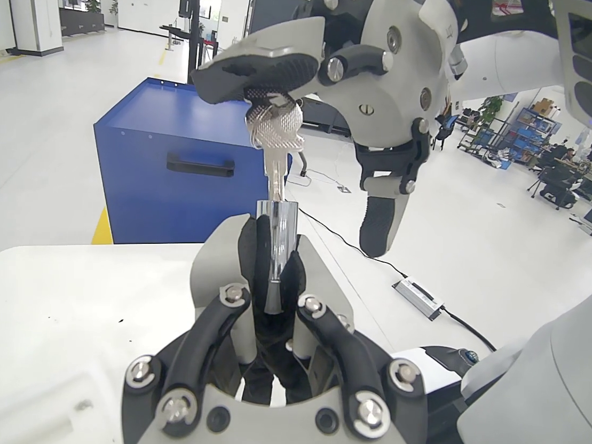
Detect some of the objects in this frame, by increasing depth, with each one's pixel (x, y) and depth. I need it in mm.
blue metal cabinet: [174, 165], 522 mm
silver power adapter: [429, 306], 1446 mm
blue storage shelf: [530, 129], 5024 mm
green potted plant: [491, 106], 5457 mm

